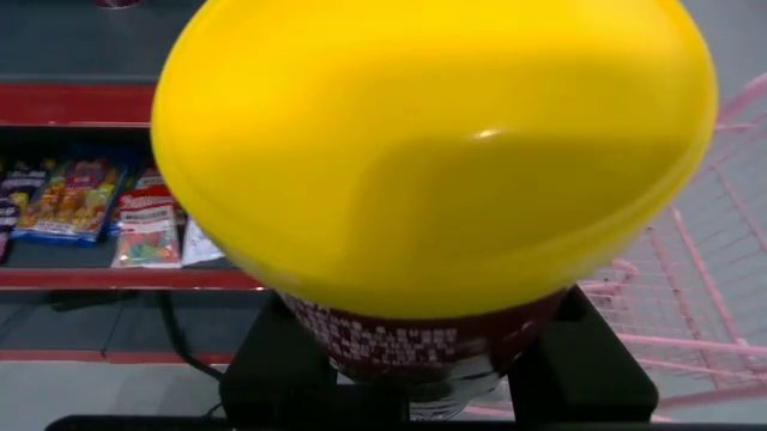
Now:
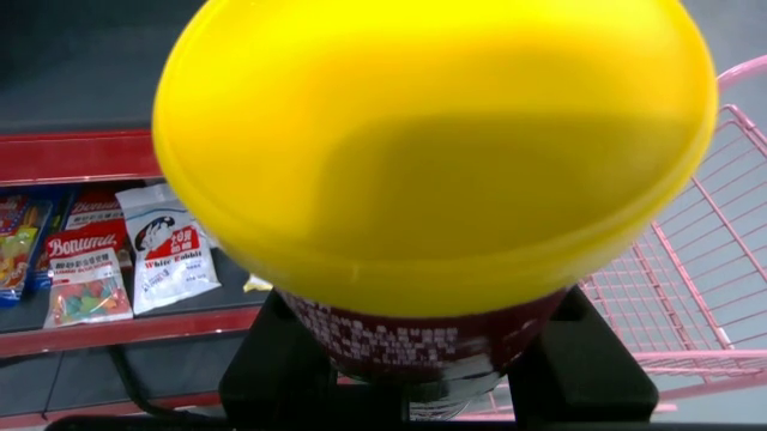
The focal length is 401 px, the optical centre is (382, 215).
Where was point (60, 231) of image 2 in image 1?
[131, 189]
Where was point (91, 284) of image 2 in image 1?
[151, 235]
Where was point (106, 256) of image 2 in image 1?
[164, 212]
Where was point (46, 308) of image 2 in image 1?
[114, 251]
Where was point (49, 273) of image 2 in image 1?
[119, 223]
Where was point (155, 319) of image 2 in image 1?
[200, 270]
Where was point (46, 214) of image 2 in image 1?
[121, 175]
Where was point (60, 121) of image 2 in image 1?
[140, 80]
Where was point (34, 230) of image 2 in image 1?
[112, 187]
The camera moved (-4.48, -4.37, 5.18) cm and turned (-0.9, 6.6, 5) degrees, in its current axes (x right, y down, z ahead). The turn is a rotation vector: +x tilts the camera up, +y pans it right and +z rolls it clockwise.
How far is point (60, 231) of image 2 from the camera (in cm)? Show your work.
In image 1: (131, 189)
Lens distortion: small
Without the rotation = (131, 189) rotated by (0.9, -6.6, -5) degrees = (59, 206)
Parallax in y = 206 − 231 = -25 px
Pixels from centre = 206 − 215 = -9 px
Depth = (focal length × move down − pixels from centre × move ahead) ÷ parallax = (401 × (-4.37) − (-9) × 5.18) ÷ (-25) = (-1752.37 − (-46.62)) ÷ (-25) = -1705.75 ÷ (-25) = 68.2 cm
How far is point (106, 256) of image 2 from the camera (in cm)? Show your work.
In image 1: (164, 212)
Lens distortion: small
Without the rotation = (164, 212) rotated by (0.9, -6.6, -5) degrees = (100, 228)
Parallax in y = 228 − 256 = -28 px
Pixels from centre = 228 − 215 = 13 px
Depth = (focal length × move down − pixels from centre × move ahead) ÷ parallax = (401 × (-4.37) − 13 × 5.18) ÷ (-28) = (-1752.37 − 67.34) ÷ (-28) = -1819.71 ÷ (-28) = 65.0 cm
